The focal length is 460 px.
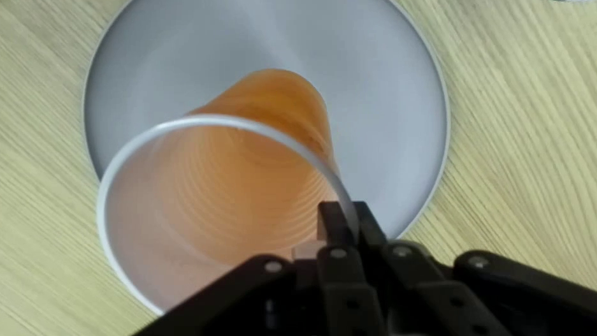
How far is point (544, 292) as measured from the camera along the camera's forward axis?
110 mm

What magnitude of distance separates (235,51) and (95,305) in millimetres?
291

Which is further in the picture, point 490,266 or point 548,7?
point 548,7

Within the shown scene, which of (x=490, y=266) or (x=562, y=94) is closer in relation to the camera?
(x=490, y=266)

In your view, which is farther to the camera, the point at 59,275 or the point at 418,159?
the point at 59,275

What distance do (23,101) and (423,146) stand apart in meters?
0.302

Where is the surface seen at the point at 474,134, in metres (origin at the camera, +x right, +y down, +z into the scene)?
(0.127, -0.024, 0.351)

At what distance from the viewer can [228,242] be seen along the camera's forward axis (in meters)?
0.211

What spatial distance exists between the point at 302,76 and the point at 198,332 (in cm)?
25.4

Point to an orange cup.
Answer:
(230, 182)

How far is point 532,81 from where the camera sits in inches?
13.08

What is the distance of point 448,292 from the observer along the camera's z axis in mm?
102

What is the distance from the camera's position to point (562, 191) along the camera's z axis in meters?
0.372

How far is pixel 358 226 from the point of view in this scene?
0.148 meters

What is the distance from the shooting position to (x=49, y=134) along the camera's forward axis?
354 mm

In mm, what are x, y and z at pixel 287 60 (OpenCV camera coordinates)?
(-8, -74, 322)

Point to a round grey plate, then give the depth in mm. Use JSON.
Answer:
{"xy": [390, 98], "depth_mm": 332}

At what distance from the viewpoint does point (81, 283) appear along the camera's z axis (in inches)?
16.76

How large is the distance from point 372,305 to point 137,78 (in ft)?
0.926
